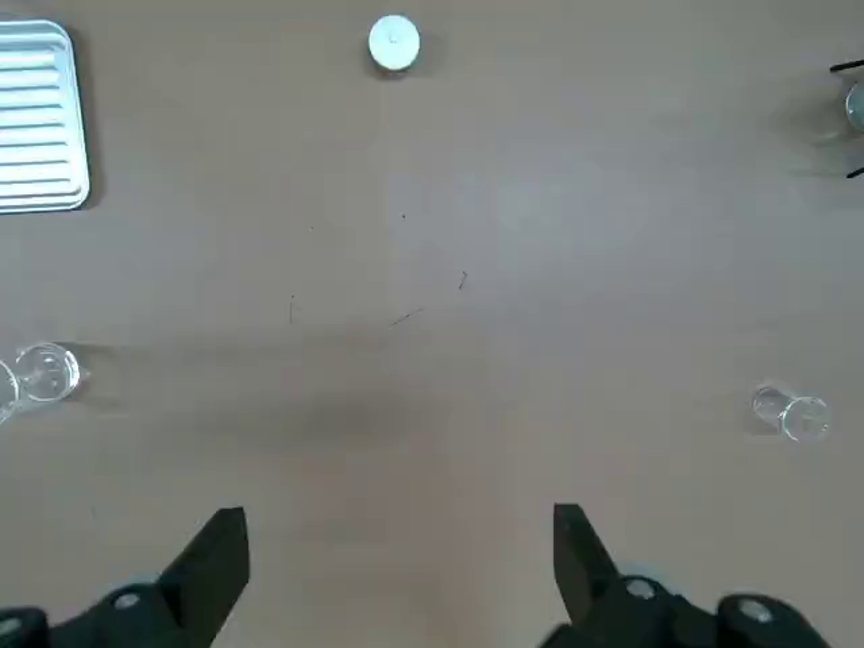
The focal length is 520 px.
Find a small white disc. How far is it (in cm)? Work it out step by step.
Position in the image: (394, 37)
Edges: (369, 43), (419, 43)
Size in the image = 419 - 369 = 50 px
Actual size ≈ 5.1 cm
Distance from the camera = focal length × actual size / size in the image = 520 × 5.1 / 50 = 53.0 cm
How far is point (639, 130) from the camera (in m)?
0.573
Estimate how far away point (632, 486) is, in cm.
61.9
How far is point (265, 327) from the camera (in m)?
0.602
